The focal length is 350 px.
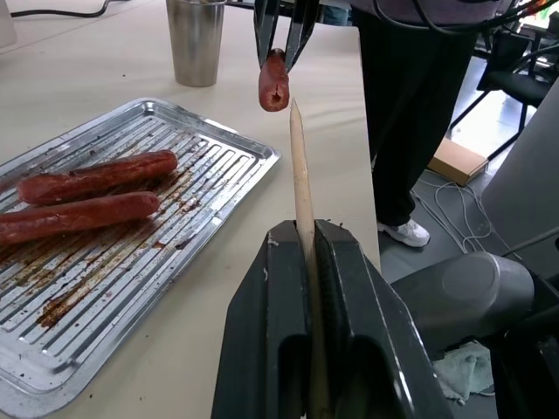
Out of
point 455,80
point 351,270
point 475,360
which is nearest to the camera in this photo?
point 351,270

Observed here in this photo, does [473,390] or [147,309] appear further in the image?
[473,390]

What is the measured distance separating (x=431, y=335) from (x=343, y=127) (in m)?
0.25

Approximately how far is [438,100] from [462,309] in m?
0.69

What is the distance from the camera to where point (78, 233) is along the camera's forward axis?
0.20m

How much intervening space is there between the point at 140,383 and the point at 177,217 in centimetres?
10.3

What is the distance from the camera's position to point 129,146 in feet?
0.88

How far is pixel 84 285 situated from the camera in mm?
171

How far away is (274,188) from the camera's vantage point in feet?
0.84

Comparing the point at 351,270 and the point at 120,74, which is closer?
the point at 351,270

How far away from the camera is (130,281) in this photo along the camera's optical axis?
0.18 metres

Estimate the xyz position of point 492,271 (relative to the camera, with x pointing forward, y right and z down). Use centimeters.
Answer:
(35.0, 21.9, 6.3)

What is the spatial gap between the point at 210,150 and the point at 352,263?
0.754ft

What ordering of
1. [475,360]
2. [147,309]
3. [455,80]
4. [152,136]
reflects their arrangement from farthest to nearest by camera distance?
[475,360] > [455,80] > [152,136] > [147,309]

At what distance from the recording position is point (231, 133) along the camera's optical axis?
292mm

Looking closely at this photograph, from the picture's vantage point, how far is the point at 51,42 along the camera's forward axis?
16.47 inches

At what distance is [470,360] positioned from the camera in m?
1.05

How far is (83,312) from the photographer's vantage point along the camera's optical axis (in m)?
0.16

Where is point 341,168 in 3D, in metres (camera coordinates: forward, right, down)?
(0.291, 0.053, -0.035)

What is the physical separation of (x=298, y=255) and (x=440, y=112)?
968 mm

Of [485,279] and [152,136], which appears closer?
[152,136]

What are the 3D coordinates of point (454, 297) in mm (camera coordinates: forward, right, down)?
(366, 188, 93)

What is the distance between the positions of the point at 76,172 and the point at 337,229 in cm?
19.0
